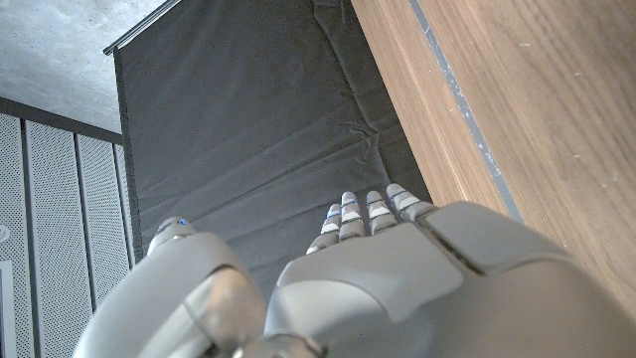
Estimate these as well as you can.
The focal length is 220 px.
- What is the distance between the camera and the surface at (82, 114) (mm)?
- Roughly 1256 millimetres.
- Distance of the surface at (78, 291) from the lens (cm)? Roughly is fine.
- 105 centimetres from the camera.
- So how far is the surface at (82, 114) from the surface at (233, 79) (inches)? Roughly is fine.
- Approximately 47 inches.
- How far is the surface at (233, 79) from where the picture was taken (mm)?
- Roughly 694 millimetres.
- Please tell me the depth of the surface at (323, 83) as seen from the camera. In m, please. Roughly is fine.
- Its depth is about 0.60 metres.
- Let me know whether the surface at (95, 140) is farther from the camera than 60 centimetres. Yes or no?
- yes
